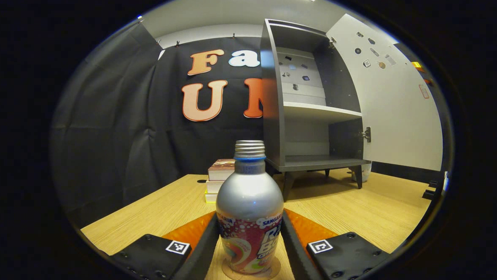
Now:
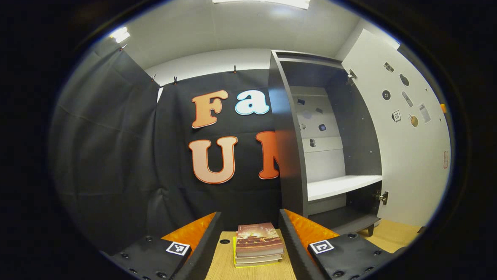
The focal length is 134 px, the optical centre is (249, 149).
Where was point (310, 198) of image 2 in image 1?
[285, 103]
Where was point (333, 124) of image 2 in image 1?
[317, 78]
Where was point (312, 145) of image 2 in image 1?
[295, 88]
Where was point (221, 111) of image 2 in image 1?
[215, 63]
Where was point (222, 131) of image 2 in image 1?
[214, 77]
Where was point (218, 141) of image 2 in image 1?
[210, 84]
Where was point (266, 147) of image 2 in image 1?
[253, 90]
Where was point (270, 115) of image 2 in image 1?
[259, 68]
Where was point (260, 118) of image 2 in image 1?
[250, 70]
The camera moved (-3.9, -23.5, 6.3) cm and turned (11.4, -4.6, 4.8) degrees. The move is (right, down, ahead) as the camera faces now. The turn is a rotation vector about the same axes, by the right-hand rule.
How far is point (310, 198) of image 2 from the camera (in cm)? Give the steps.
Match in image 1: (285, 103)
Lens distortion: too large to triangulate
Depth ≈ 31.1 cm
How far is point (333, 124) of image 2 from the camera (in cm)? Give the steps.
Match in image 1: (317, 78)
Lens distortion: too large to triangulate
Depth ≈ 62.6 cm
